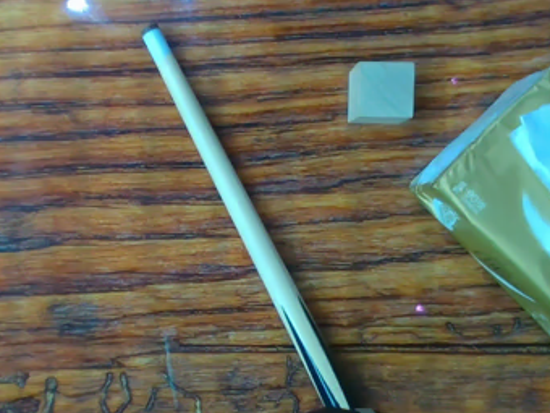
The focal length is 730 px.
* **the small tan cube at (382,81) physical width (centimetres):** 3.5
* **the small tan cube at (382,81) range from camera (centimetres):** 39.4
